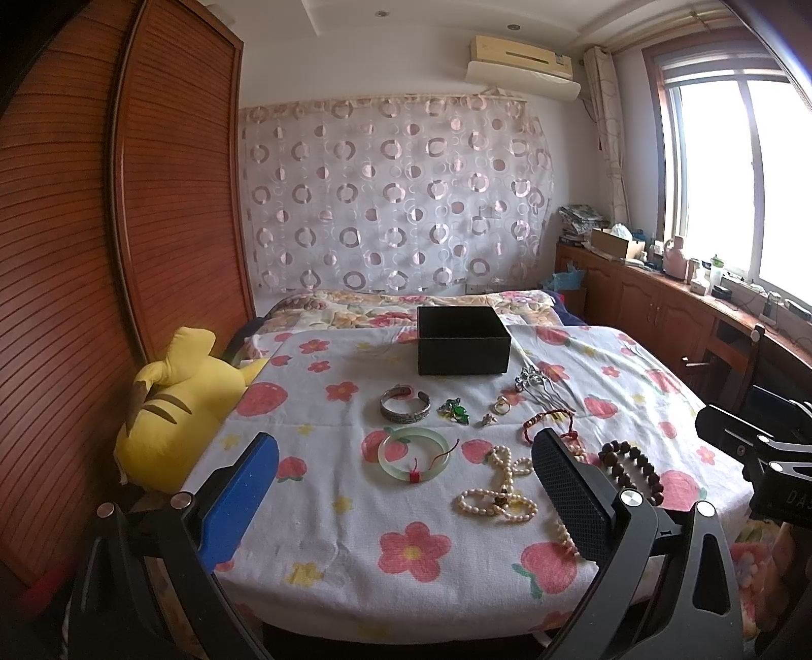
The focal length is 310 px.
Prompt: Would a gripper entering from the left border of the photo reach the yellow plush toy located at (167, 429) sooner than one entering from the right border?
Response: Yes

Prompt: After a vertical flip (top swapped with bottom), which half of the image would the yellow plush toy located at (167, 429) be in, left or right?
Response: Left

